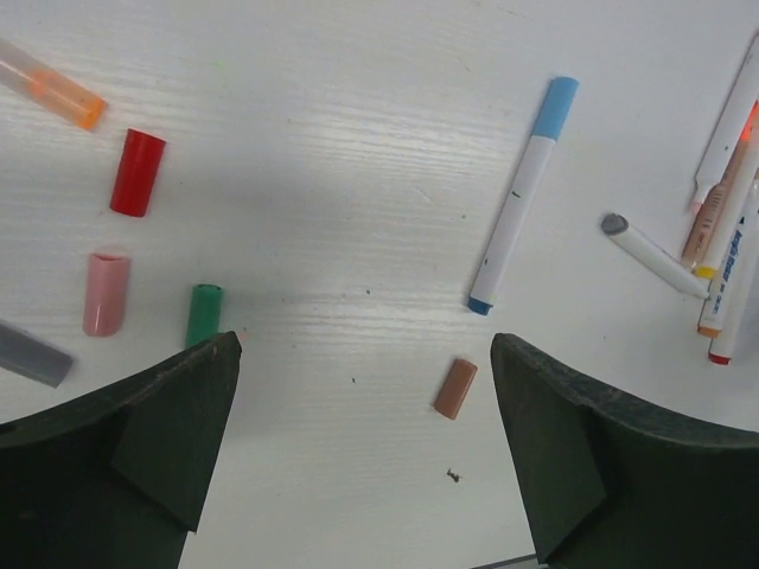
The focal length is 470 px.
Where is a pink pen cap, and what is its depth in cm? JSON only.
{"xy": [109, 267], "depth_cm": 17.4}
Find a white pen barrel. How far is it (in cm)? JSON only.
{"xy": [530, 168], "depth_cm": 22.8}
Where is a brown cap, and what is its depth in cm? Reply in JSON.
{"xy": [463, 372], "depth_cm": 24.5}
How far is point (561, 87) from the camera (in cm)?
22.4
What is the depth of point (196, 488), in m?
0.12
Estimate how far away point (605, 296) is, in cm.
27.6
